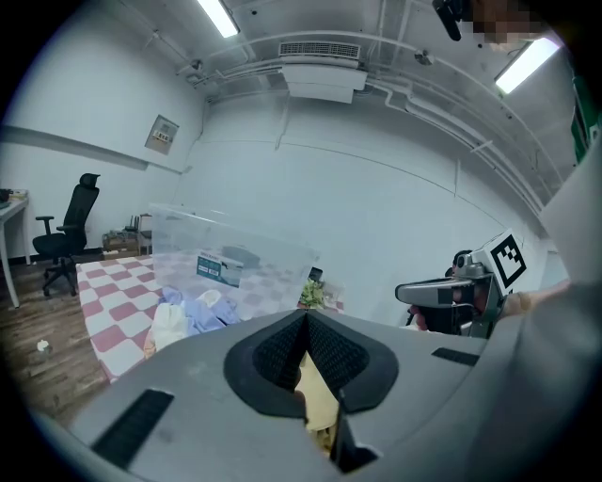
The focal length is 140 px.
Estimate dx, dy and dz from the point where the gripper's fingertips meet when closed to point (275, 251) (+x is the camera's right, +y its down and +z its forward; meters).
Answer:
(-0.086, -0.022, 0.280)

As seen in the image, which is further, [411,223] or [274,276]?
[411,223]

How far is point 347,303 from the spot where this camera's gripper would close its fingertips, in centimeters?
183.5

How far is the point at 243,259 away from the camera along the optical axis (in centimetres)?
39.5

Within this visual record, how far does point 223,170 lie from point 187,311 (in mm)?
2260

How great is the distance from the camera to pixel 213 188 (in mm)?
1926

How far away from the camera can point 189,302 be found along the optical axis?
11.03 inches

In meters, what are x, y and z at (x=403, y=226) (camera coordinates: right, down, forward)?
(1.235, -0.175, 1.526)

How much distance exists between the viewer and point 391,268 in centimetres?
157.4

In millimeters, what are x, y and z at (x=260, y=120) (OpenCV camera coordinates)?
(-664, -1866, 1757)

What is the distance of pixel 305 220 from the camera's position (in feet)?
5.650

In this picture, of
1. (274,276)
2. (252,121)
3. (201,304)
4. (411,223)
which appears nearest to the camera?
(201,304)

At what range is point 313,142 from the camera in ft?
5.440

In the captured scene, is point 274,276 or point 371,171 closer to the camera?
point 274,276

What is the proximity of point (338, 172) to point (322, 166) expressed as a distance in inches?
8.59

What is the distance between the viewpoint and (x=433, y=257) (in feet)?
4.819

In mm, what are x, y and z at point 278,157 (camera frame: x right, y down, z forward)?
(-325, -1119, 1741)

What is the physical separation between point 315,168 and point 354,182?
51.0 centimetres

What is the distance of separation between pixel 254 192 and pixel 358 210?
1372mm

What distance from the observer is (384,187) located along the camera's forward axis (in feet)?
5.072

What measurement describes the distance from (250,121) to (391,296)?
325.6 centimetres

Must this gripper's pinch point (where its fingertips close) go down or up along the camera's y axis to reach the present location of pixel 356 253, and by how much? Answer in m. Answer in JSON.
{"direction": "down", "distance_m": 0.103}

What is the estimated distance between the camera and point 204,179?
1.951 metres

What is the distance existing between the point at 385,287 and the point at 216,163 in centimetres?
304.0

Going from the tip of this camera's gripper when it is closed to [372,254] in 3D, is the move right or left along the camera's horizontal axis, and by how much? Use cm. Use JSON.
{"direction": "right", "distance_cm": 82.1}

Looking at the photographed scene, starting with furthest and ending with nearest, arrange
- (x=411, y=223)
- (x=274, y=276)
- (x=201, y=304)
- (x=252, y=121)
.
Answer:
(x=252, y=121) > (x=411, y=223) > (x=274, y=276) > (x=201, y=304)

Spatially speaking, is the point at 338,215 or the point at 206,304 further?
the point at 338,215
